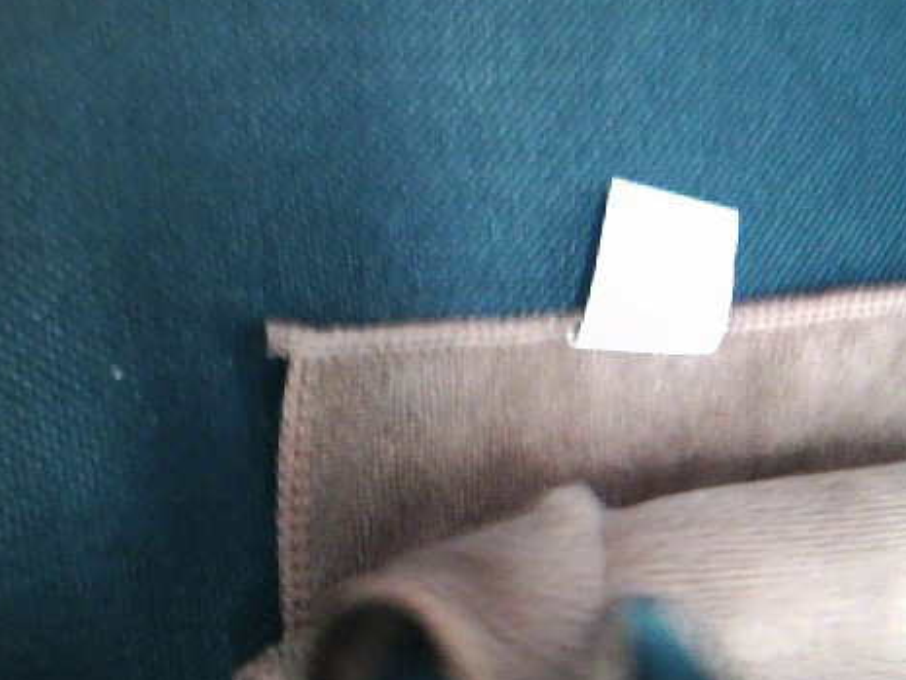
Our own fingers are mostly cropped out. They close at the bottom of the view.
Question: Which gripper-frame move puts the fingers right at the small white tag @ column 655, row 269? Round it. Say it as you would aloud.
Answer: Right two centimetres, up three centimetres and forward eight centimetres.

